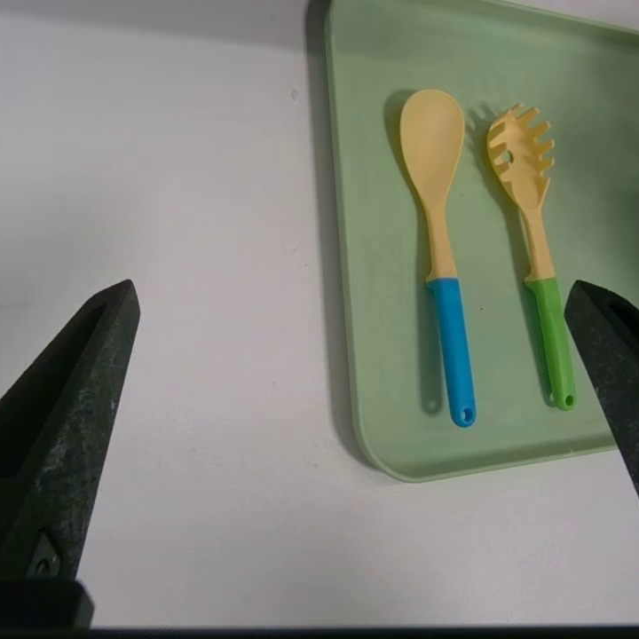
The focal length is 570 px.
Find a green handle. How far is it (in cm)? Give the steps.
Position in the image: (546, 291)
Endpoints: (541, 280), (570, 409)
Size in pixels = sqrt((570 - 541)**2 + (409 - 280)**2) = 132 px
Actual size ~ 7.8 cm
Depth = focal length * actual size / size in pixels = 570 * 7.8 / 132 = 33.7 cm
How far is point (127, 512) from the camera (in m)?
0.248
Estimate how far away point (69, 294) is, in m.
0.248
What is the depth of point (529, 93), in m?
0.350
